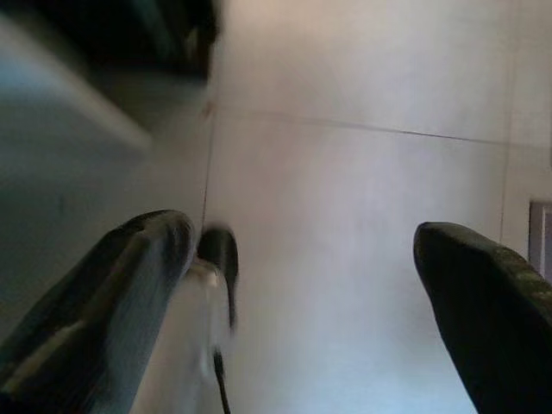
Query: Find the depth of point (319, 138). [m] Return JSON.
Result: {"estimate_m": 0.645}
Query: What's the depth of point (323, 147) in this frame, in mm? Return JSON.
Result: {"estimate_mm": 646}
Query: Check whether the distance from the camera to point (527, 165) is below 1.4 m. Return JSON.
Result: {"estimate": true}
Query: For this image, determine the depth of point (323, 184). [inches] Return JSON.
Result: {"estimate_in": 25.4}
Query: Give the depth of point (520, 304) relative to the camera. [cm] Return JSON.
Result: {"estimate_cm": 6.2}
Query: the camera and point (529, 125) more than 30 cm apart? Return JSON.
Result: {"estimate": true}
